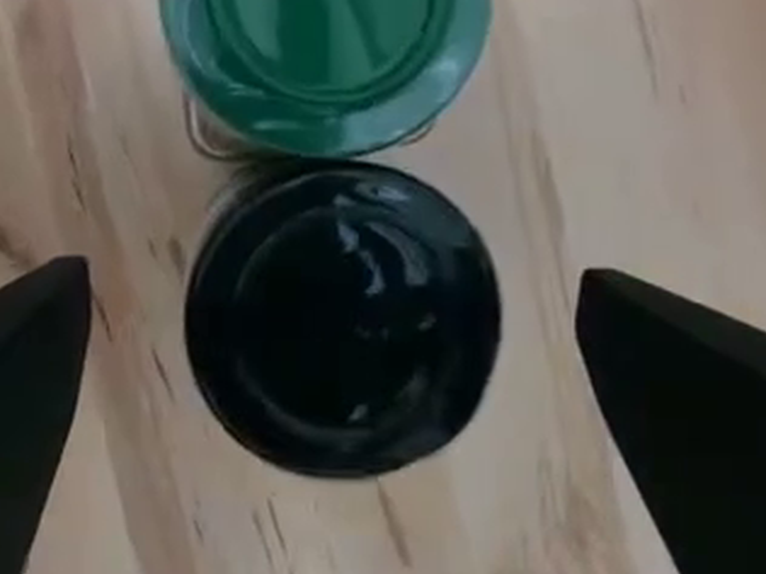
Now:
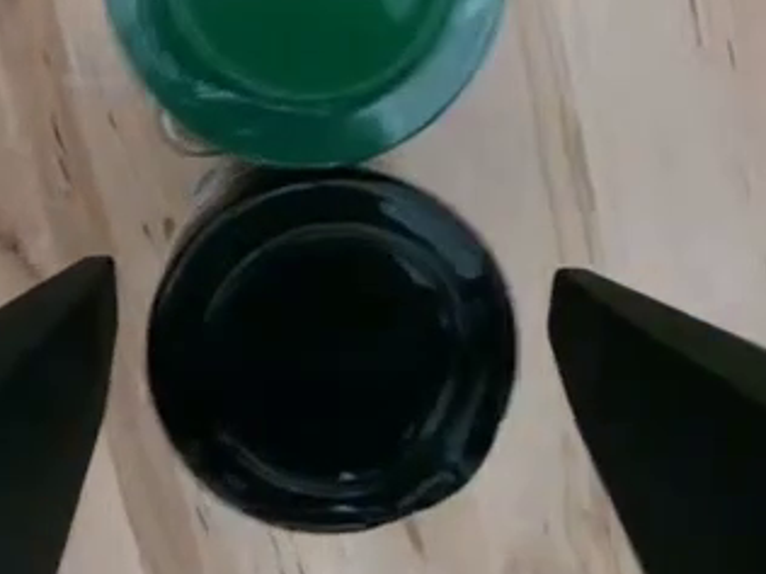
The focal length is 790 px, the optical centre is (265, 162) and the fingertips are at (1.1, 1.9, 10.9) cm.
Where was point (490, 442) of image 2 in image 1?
[473, 408]
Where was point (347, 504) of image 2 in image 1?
[350, 450]
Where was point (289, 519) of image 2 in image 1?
[300, 465]
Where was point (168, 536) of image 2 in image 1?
[166, 547]
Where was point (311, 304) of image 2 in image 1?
[326, 267]
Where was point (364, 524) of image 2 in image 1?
[363, 470]
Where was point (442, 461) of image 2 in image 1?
[432, 419]
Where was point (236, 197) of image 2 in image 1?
[254, 192]
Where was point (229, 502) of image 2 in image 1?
[250, 446]
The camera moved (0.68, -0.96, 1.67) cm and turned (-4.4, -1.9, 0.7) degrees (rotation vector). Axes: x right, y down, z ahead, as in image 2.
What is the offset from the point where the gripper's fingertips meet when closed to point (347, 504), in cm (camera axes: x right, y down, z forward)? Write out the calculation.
In image 1: (350, 450)
Lens distortion: small
Corrected for the turn = (350, 450) rotated by (4.4, 1.9, -0.7) degrees = (377, 383)
Parallax in y = 383 − 504 = -121 px
Pixels from centre = 383 − 162 = 221 px
Depth = (focal length × move down − pixels from centre × move ahead) / parallax = (790 × (-0.96) − 221 × 1.67) / (-121) = (-758.4 − 369.07) / (-121) = -1127.47 / (-121) = 9.3 cm
Right of the camera = (x − centre x) × depth / focal length = (347 − 265) × 9.3 / 790 = 1.0 cm
Down from the camera = (y − centre y) × depth / focal length = (504 − 162) × 9.3 / 790 = 4.0 cm
Offset = (right, down, depth) − fingertips = (1.0, 4.0, 9.3) − (1.1, 1.9, 10.9) = (-0.1, 2.1, -1.6) cm
Between the fingers? maybe
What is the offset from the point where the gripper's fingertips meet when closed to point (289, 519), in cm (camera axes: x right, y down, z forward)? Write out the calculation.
In image 1: (300, 465)
Lens distortion: small
Corrected for the turn = (300, 465) rotated by (4.4, 1.9, -0.7) degrees = (328, 397)
Parallax in y = 397 − 519 = -122 px
Pixels from centre = 397 − 162 = 235 px
Depth = (focal length × move down − pixels from centre × move ahead) / parallax = (790 × (-0.96) − 235 × 1.67) / (-122) = (-758.4 − 392.45) / (-122) = -1150.85 / (-122) = 9.4 cm
Right of the camera = (x − centre x) × depth / focal length = (289 − 265) × 9.4 / 790 = 0.3 cm
Down from the camera = (y − centre y) × depth / focal length = (519 − 162) × 9.4 / 790 = 4.2 cm
Offset = (right, down, depth) − fingertips = (0.3, 4.2, 9.4) − (1.1, 1.9, 10.9) = (-0.8, 2.3, -1.5) cm
Between the fingers? maybe
